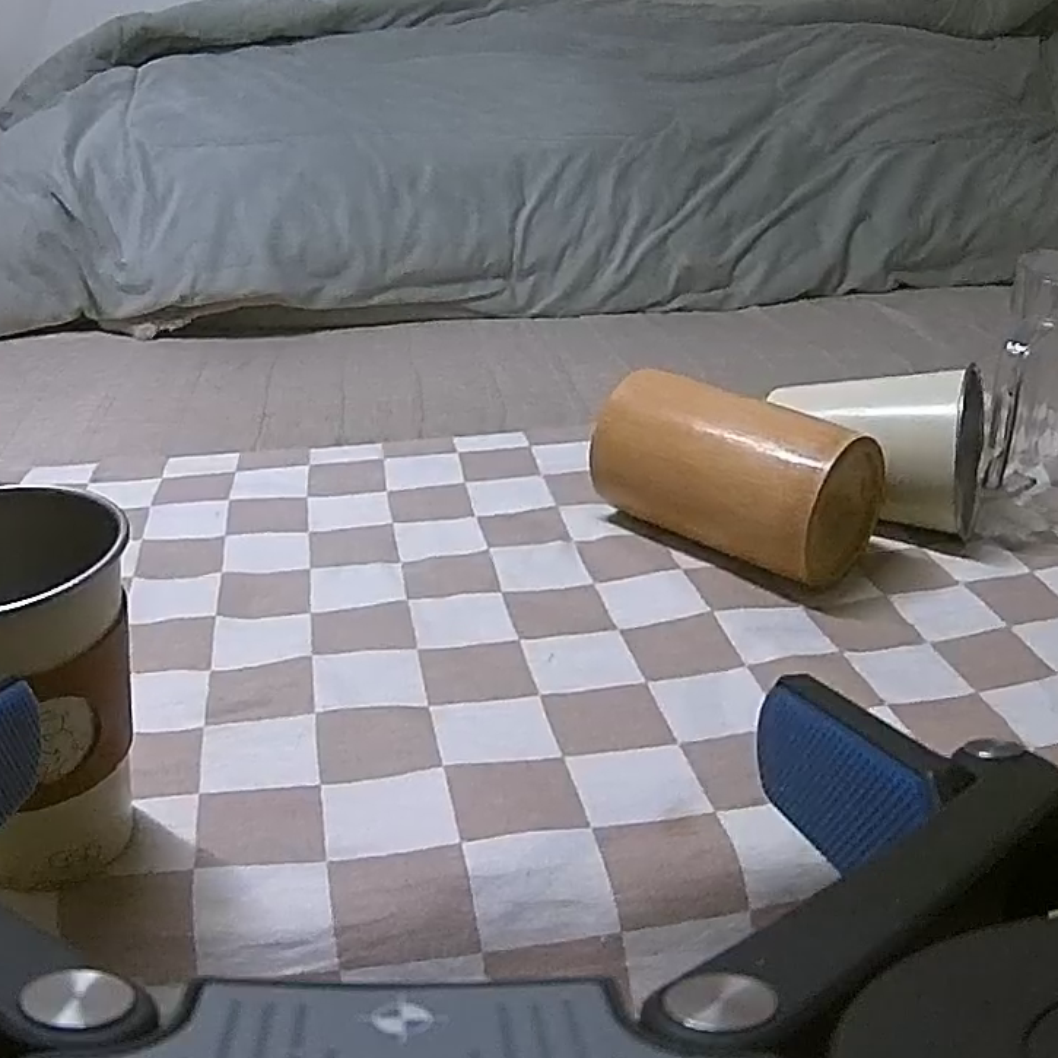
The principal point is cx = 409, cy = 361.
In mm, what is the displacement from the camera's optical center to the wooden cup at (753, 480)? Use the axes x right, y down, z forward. (145, 21, 441)
